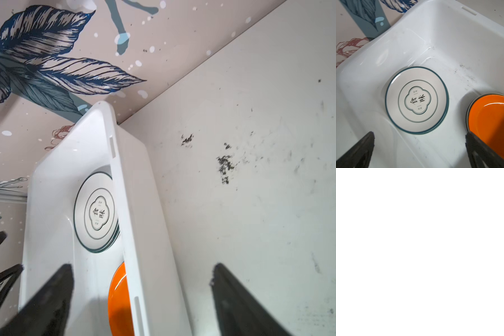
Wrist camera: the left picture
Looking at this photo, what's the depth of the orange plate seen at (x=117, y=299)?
14.3 inches

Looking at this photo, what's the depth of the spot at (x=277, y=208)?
11.4 inches

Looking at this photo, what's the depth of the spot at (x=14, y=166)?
23.8 inches

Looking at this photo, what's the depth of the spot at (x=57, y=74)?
14.4 inches

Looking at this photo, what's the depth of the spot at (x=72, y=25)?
11.8 inches

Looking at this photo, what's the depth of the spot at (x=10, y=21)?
10.5 inches

